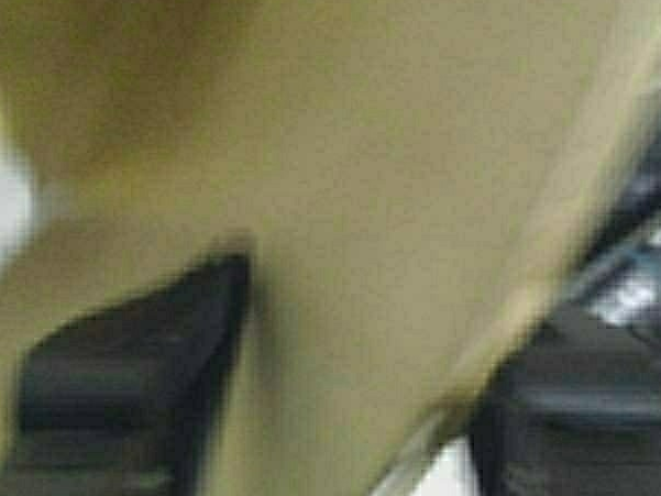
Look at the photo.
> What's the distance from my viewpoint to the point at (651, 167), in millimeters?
It's roughly 913 mm from the lens.
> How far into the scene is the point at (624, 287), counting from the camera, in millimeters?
1016 mm.
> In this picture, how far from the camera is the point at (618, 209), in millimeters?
Roughly 956 mm from the viewpoint.
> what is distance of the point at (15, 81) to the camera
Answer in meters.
Looks like 0.41 m.
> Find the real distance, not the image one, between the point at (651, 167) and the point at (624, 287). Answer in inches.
approx 8 in
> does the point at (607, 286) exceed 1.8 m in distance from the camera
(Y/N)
N
